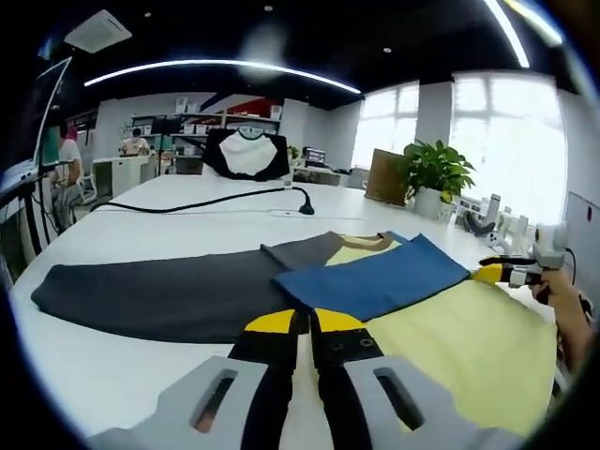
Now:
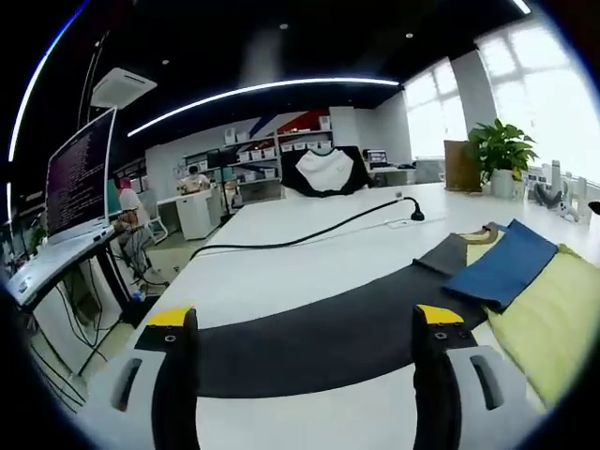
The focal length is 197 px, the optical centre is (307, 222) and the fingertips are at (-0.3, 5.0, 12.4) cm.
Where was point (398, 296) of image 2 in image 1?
[219, 275]
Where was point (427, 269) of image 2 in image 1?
[269, 257]
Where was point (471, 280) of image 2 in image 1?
[314, 281]
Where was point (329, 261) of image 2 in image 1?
[187, 230]
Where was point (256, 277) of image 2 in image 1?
[123, 232]
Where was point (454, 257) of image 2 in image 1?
[313, 253]
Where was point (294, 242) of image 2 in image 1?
[171, 210]
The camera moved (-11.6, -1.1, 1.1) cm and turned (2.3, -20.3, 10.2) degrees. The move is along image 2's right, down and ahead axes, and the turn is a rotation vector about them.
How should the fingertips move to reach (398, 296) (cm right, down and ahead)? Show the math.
Same point in image 1: (219, 275)
Lens distortion: too large to triangulate
Depth by eye: about 19.8 cm
Right of the camera: about 10.6 cm
Down from the camera: about 8.5 cm
Offset = (right, down, depth) - fingertips = (10.6, 8.5, 19.8) - (-0.3, 5.0, 12.4) = (10.9, 3.5, 7.4) cm
Between the fingers? no
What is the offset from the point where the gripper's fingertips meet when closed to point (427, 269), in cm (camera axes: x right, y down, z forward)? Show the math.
Same point in image 1: (269, 257)
Lens distortion: too large to triangulate
Depth by eye: about 23.5 cm
Right of the camera: about 16.9 cm
Down from the camera: about 6.6 cm
Offset = (right, down, depth) - fingertips = (16.9, 6.6, 23.5) - (-0.3, 5.0, 12.4) = (17.2, 1.6, 11.1) cm
Between the fingers? no
